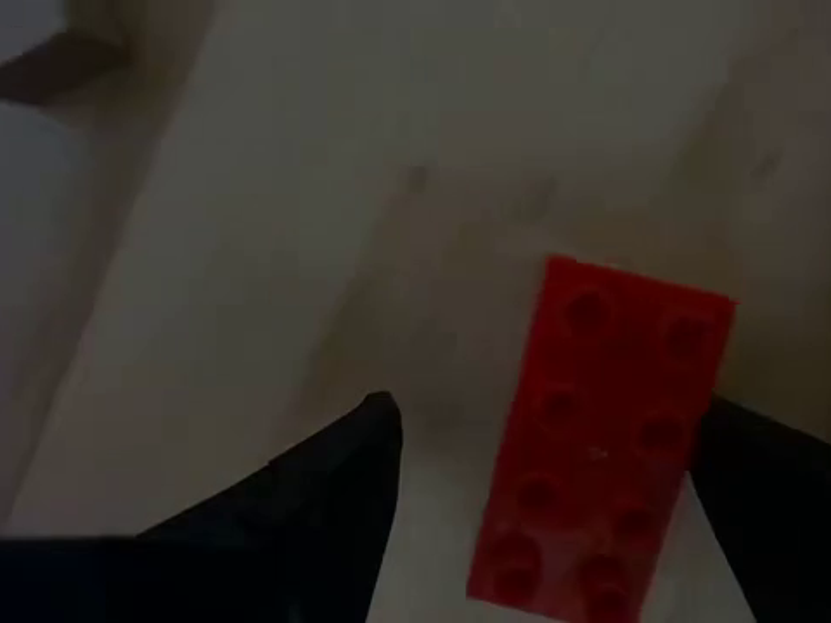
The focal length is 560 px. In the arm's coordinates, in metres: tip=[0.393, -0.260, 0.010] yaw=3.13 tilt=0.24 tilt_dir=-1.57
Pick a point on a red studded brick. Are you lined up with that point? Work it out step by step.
Red studded brick: at (606, 431)
Going straight down, the gripper lands at: (549, 413)
Gap right in the image ~ 0.008 m
Gap up in the image ~ 0.001 m
Image right, in the arm's axes = (cos(yaw), sin(yaw)) = (cos(3.13), sin(3.13)) = (-1.000, 0.012)
Image up, in the arm's axes = (-sin(yaw), cos(yaw)) = (-0.012, -1.000)
Move = gap right * image right + gap up * image up = 0.008 * (-1.000, 0.012) + 0.001 * (-0.012, -1.000) = (-0.008, -0.001) m
Goal = tip + move = (0.393, -0.260) + (-0.008, -0.001) = (0.385, -0.261) m
Distance to move = sqrt((-0.008)**2 + (-0.001)**2) = 0.008 m
Lined up (within 0.02 m)? 0.008 < 0.02, so yes
